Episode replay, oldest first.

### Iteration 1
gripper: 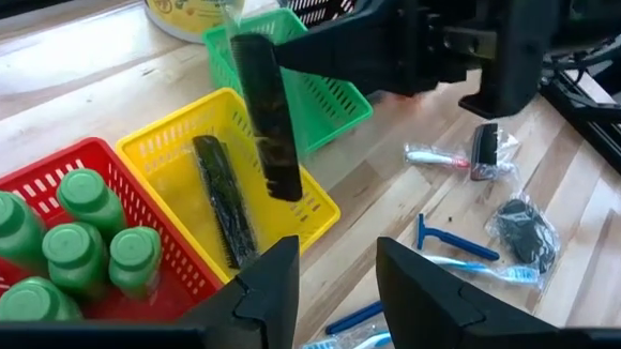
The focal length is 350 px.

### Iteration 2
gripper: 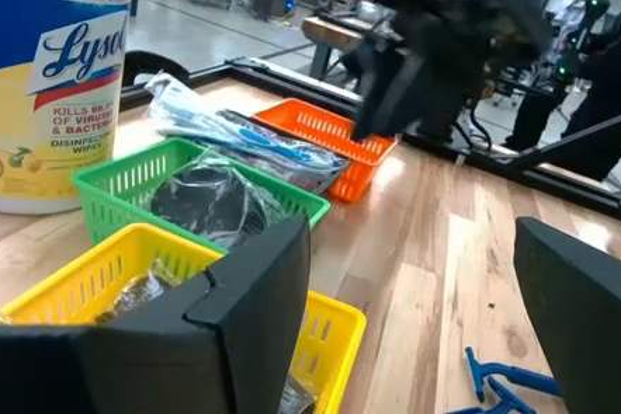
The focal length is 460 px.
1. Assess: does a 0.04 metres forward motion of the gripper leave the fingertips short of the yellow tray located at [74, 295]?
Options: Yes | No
Yes
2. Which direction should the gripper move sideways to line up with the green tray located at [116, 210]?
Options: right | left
left
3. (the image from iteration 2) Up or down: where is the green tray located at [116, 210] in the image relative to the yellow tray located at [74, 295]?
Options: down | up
up
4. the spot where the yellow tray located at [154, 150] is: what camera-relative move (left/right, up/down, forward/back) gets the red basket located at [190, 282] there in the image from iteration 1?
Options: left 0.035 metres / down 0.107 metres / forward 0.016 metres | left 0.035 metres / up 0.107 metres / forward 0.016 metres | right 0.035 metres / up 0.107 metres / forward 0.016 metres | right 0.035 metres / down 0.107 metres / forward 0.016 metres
left 0.035 metres / up 0.107 metres / forward 0.016 metres
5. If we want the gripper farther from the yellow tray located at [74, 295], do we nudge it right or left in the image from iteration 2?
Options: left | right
right
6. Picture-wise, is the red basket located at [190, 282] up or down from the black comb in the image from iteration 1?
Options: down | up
down
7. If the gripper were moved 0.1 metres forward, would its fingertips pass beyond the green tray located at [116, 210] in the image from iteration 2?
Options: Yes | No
No
